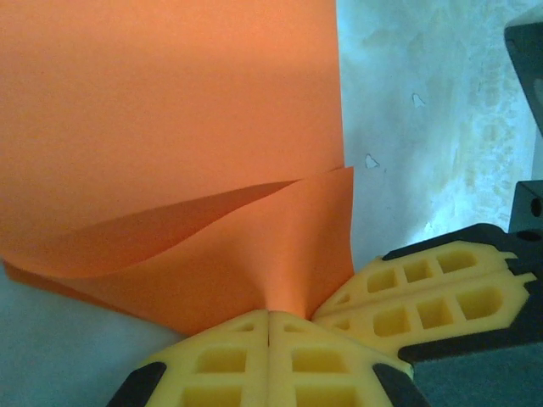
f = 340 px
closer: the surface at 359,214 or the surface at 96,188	surface at 96,188
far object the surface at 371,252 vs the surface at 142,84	surface at 371,252
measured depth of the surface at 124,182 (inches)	2.5
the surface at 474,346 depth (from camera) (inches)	3.0
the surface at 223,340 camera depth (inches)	2.9
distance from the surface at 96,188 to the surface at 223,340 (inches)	1.6
